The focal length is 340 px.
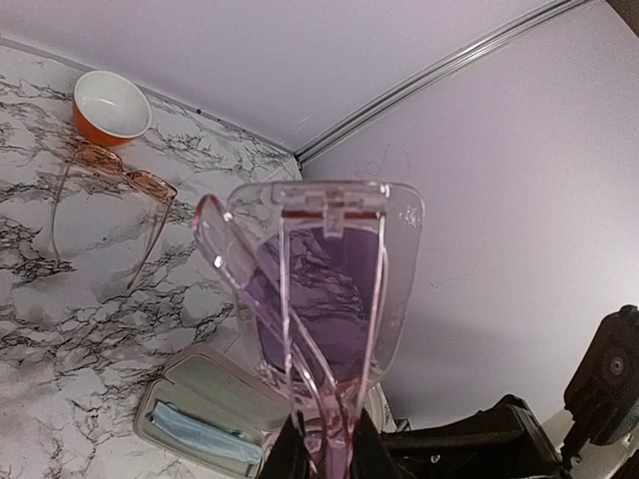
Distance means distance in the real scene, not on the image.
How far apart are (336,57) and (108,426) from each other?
0.70 metres

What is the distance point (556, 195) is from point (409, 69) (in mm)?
441

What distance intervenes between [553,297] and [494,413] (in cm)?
58.3

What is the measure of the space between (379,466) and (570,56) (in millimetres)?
902

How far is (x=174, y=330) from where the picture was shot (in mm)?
359

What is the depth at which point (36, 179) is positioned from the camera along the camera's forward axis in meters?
0.27

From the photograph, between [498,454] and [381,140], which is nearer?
[498,454]

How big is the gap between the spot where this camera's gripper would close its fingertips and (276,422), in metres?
0.33

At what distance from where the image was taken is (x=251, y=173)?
0.64 m

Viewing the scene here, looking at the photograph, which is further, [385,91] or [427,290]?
[385,91]

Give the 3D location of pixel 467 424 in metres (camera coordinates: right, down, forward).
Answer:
(0.063, 0.079, 0.127)

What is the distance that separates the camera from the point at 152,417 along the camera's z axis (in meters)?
0.28

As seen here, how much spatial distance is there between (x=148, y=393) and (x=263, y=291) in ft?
0.97

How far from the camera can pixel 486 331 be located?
640mm

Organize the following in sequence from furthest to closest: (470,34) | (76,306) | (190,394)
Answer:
(470,34) → (190,394) → (76,306)

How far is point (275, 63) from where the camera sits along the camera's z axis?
0.58 metres

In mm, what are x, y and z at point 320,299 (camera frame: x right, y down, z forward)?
(-1, 14, 88)

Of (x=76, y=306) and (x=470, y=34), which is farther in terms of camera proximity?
(x=470, y=34)

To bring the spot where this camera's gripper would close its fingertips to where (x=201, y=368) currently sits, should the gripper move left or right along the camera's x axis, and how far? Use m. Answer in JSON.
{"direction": "left", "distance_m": 0.122}

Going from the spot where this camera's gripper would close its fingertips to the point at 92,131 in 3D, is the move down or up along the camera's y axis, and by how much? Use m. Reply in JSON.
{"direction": "up", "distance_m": 0.188}

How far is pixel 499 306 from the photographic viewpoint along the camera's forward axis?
2.072 feet

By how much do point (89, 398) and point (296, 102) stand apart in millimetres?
675

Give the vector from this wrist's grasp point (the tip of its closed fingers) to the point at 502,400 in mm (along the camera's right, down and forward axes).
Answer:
(99, 34, 67)

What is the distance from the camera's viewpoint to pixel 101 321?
28.7 centimetres

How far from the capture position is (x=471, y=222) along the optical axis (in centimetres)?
67.8

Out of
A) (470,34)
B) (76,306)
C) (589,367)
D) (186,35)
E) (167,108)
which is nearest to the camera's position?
(589,367)

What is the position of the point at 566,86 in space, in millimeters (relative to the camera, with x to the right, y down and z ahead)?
(546, -363, 571)
